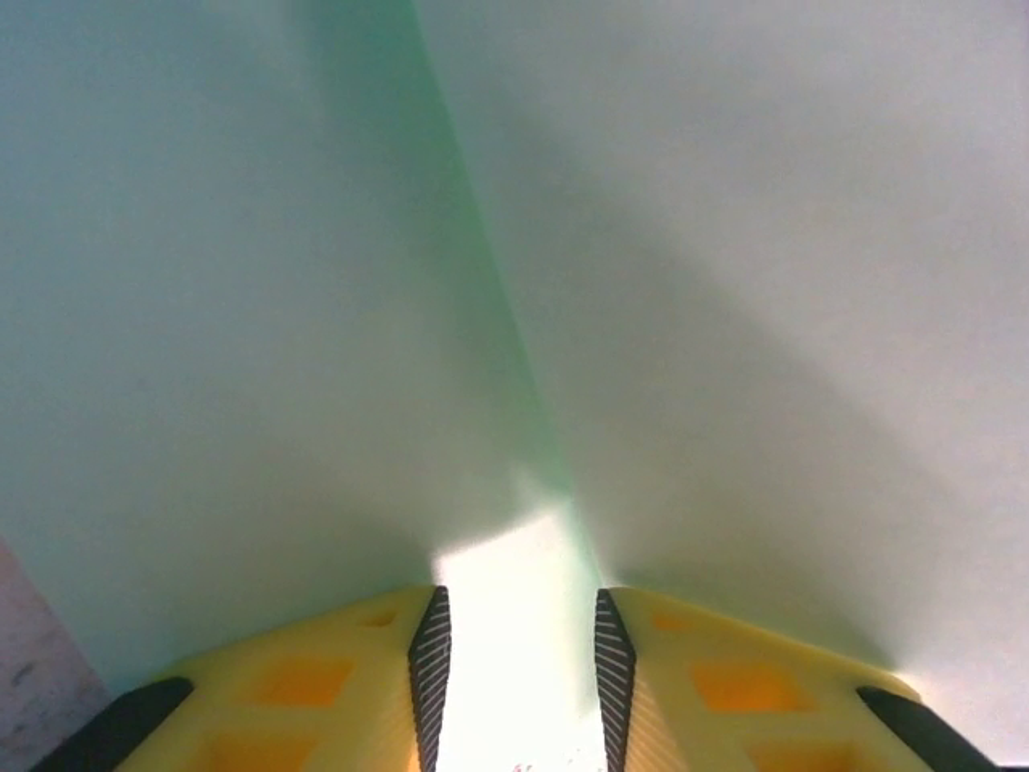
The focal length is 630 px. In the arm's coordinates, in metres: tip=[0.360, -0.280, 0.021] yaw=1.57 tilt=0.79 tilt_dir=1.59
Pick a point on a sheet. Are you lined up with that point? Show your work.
Sheet: pixel (722, 290)
Spot straight below the gripper: (477, 579)
Gap right in the picture ≈ 0.014 m
Gap up in the picture ≈ 0.051 m
Picture right, in the arm's axes = (cos(yaw), sin(yaw)) = (cos(1.57), sin(1.57)) = (0.001, 1.000)
Picture up, in the arm's axes = (-sin(yaw), cos(yaw)) = (-1.000, 0.001)
Move = gap right × picture right + gap up × picture up = 0.014 × (0.001, 1.000) + 0.051 × (-1.000, 0.001) = (-0.051, 0.014) m
Target = tip + move = (0.360, -0.280) + (-0.051, 0.014) = (0.309, -0.266) m
Distance to move = √((-0.051)² + 0.014²) = 0.053 m
Lined up (within 0.02 m)? 0.053 ≥ 0.02, so no
